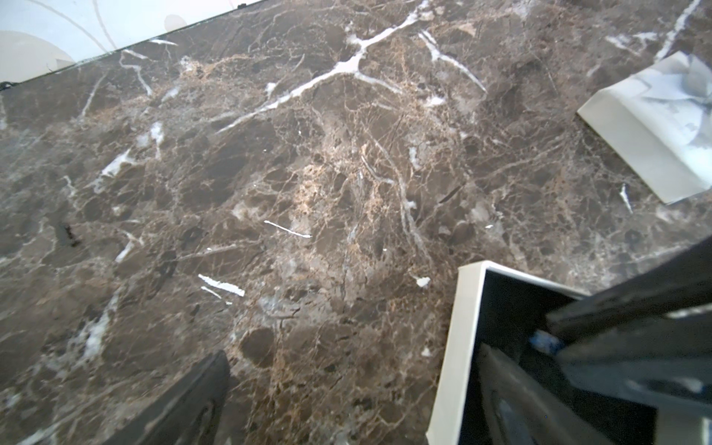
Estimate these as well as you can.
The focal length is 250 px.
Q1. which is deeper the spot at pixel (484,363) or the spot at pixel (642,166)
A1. the spot at pixel (642,166)

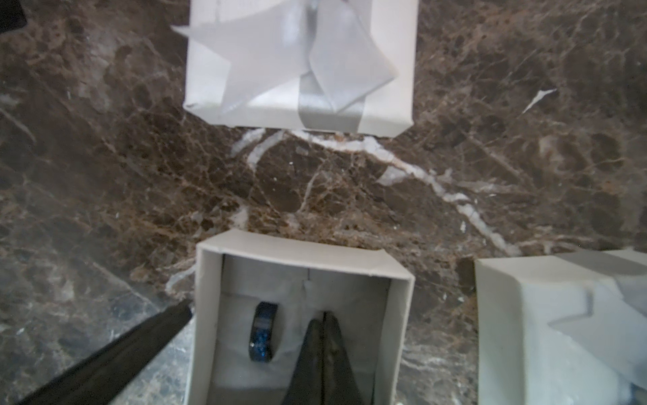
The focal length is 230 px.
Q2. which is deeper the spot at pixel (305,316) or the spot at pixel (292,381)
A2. the spot at pixel (305,316)

